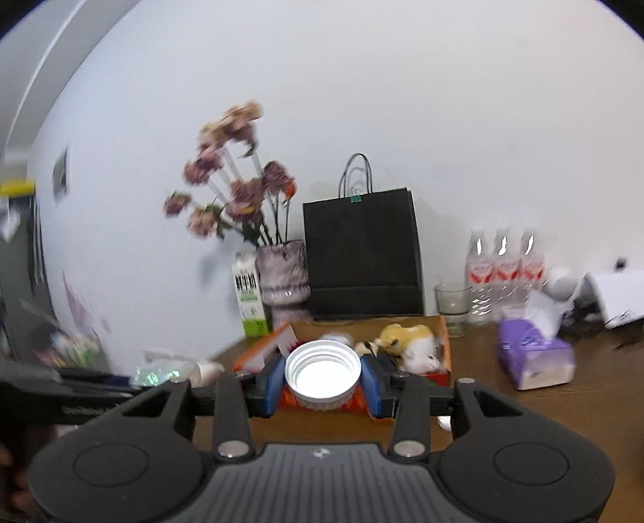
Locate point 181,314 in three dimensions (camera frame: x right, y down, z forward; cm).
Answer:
(-53.9, 9.3, 103.9)

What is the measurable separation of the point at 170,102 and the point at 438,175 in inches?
37.12

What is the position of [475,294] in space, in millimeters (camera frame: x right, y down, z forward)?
(335, 10, 605)

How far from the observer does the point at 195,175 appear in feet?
2.051

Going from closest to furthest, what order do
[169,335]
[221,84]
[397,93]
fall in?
[397,93]
[221,84]
[169,335]

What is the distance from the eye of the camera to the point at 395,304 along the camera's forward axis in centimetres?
61.5

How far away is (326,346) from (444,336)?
1.210ft

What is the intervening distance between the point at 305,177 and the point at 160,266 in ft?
2.230

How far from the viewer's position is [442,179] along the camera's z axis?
24.05 inches

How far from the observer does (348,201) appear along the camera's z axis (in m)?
0.619

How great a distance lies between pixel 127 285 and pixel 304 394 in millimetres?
1347

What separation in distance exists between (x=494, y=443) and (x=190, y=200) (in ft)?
2.624

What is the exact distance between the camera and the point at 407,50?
539 millimetres

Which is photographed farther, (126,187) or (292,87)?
(126,187)

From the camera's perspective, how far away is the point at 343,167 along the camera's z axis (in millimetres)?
683

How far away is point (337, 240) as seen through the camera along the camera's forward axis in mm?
642

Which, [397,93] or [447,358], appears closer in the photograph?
[447,358]

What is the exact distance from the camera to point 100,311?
1.317 m

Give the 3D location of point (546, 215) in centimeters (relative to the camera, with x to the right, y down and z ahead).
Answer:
(51.2, -17.2, 53.4)

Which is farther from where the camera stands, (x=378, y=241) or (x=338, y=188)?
(x=338, y=188)

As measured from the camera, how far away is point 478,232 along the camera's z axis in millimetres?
591

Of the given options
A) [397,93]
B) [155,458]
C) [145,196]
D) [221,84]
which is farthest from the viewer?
[145,196]

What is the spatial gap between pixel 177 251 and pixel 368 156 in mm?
725
